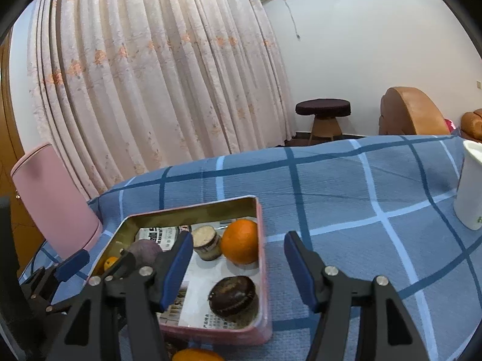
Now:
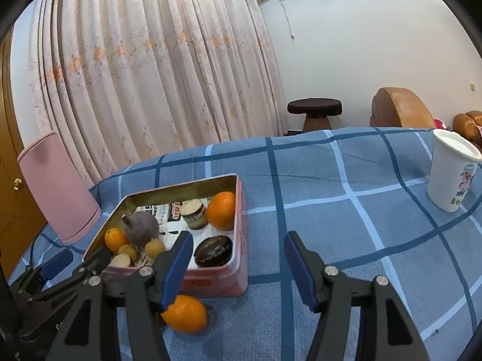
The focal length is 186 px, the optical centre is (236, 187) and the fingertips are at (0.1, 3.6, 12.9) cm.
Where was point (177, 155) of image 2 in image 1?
[184, 168]
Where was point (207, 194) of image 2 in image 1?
[220, 216]
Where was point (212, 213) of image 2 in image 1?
[228, 246]
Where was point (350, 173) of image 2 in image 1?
[380, 190]
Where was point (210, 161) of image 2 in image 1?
[222, 176]
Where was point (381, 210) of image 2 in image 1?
[413, 234]
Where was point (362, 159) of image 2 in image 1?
[392, 173]
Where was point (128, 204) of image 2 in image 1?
[129, 226]
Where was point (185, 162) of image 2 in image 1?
[194, 177]
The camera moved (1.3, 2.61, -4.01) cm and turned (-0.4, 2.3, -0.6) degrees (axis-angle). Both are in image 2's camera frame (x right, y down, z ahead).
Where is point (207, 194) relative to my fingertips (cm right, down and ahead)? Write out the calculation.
Match in image 1: (220, 216)
Lens distortion: small
With the camera's turn undone = (220, 216) rotated by (0.4, -2.3, 0.6) degrees = (212, 215)
Shift in y = 215 − 194 = 21 px
Pixels from centre = 215 − 187 = 28 px
Depth = (focal length × move down − pixels from centre × move ahead) / shift = (186 × 2.61 − 28 × (-4.01)) / 21 = (485.46 − (-112.28)) / 21 = 597.74 / 21 = 28.5 cm
Right of the camera = (x − centre x) × depth / focal length = (207 − 236) × 28.5 / 186 = -4.4 cm
Down from the camera = (y − centre y) × depth / focal length = (194 − 187) × 28.5 / 186 = 1.1 cm
Offset = (right, down, depth) − fingertips = (-4.4, 1.1, 28.5) − (0.1, 3.6, 12.9) = (-4.5, -2.5, 15.6) cm
Between the fingers? no
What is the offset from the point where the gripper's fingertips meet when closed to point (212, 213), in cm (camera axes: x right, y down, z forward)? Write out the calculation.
Match in image 1: (228, 246)
Lens distortion: small
With the camera's turn undone = (228, 246) rotated by (0.4, -2.3, 0.6) degrees = (220, 245)
Shift in y = 245 − 213 = 32 px
Pixels from centre = 245 − 187 = 58 px
Depth = (focal length × move down − pixels from centre × move ahead) / shift = (186 × 2.61 − 58 × (-4.01)) / 32 = (485.46 − (-232.58)) / 32 = 718.04 / 32 = 22.4 cm
Right of the camera = (x − centre x) × depth / focal length = (212 − 236) × 22.4 / 186 = -2.9 cm
Down from the camera = (y − centre y) × depth / focal length = (213 − 187) × 22.4 / 186 = 3.1 cm
Offset = (right, down, depth) − fingertips = (-2.9, 3.1, 22.4) − (0.1, 3.6, 12.9) = (-3.0, -0.5, 9.5) cm
Between the fingers? no
